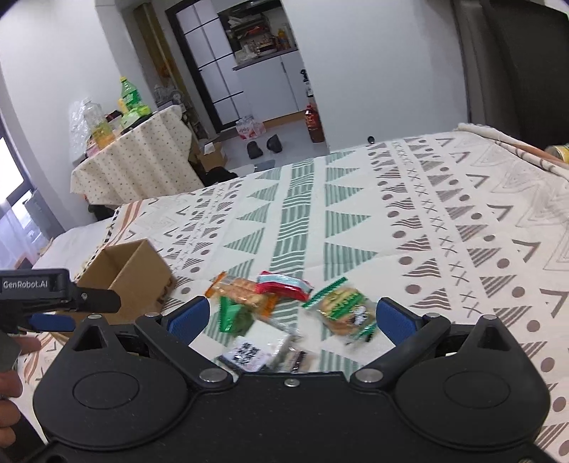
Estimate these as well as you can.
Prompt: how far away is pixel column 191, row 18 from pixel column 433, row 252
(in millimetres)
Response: I get 3617 millimetres.

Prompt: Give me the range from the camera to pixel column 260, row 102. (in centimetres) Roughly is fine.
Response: 257 centimetres, roughly.

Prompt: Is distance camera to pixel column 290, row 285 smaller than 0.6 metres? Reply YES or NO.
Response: YES

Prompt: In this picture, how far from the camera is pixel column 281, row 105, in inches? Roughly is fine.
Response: Roughly 101 inches from the viewpoint.

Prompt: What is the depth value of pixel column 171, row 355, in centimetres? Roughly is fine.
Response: It's about 6 centimetres away.

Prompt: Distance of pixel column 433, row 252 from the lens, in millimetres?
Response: Pixel column 433, row 252 sits about 304 millimetres away.

